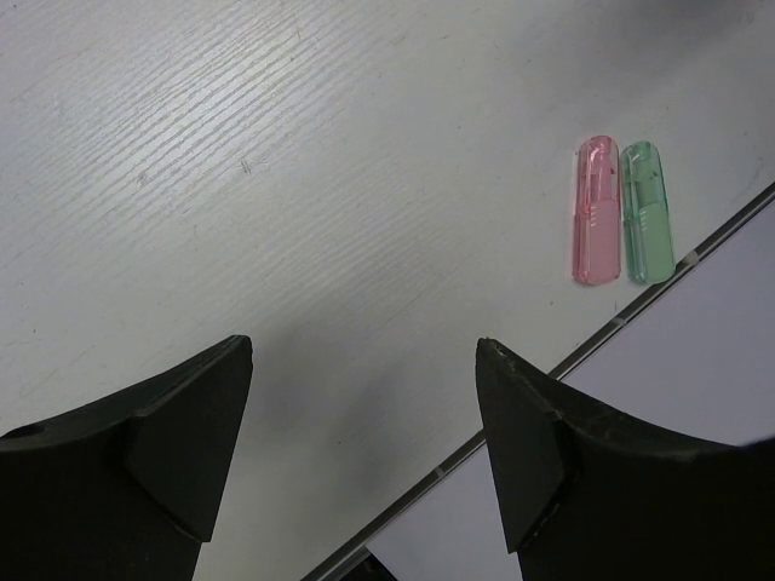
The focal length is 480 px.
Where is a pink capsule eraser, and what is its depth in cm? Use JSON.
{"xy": [598, 200], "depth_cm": 27.2}
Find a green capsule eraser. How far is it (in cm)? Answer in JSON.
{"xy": [644, 196], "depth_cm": 28.0}
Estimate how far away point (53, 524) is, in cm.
6.3
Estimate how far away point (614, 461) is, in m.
0.06
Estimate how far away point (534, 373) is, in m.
0.11
